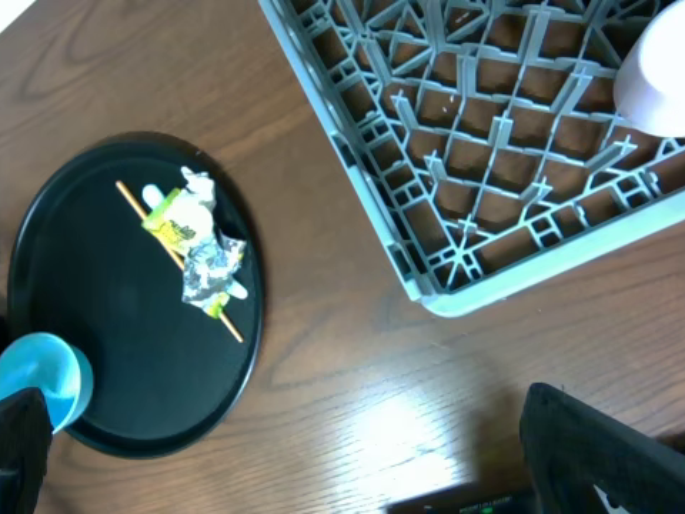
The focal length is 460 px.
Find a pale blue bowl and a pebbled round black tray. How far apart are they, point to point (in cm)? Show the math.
Pale blue bowl: at (40, 363), depth ≈ 55.0 cm
Pebbled round black tray: at (94, 277), depth ≈ 56.5 cm
Offset across the image ≈ 11.8 cm
Depth offset = 56.5 - 55.0 = 1.5 cm
Total distance = sqrt(offset across the image^2 + depth offset^2) = sqrt(11.8^2 + 1.5^2) = 11.9 cm
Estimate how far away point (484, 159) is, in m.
0.401
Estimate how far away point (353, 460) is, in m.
0.450
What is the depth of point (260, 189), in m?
0.488
